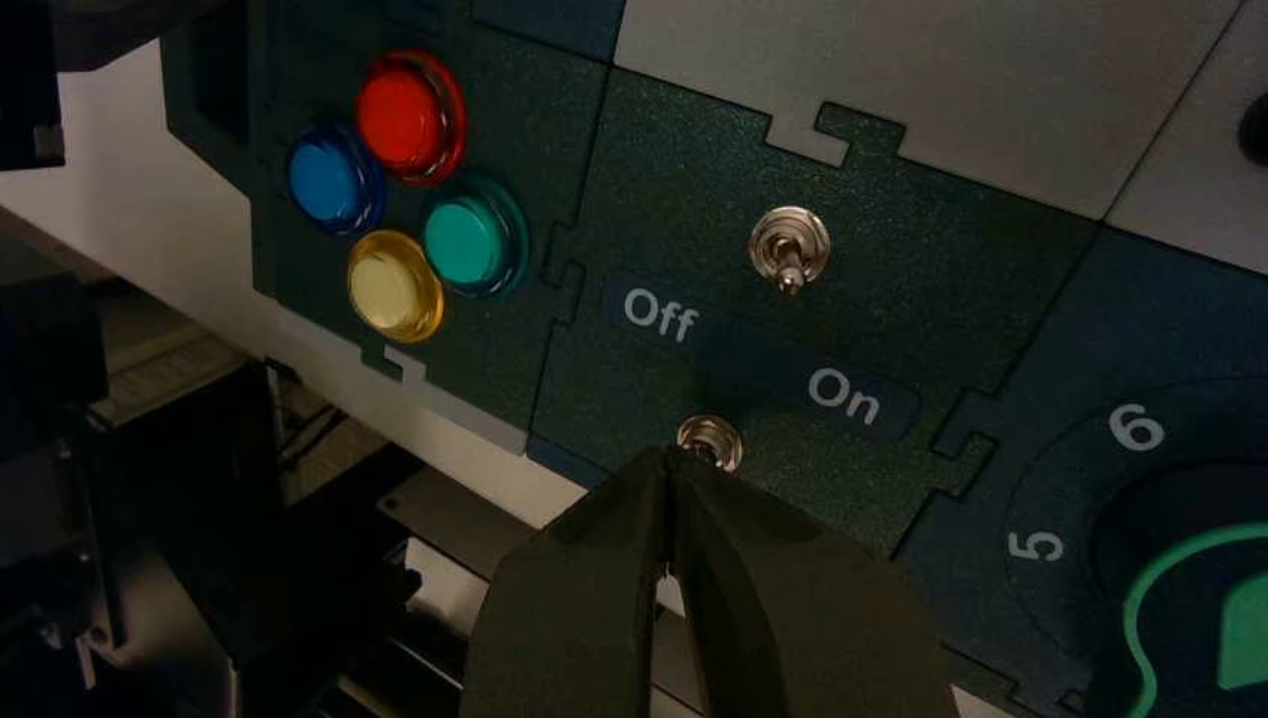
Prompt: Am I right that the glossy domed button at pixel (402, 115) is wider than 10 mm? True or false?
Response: True

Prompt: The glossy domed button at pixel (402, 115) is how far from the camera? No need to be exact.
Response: Depth: 15 cm.

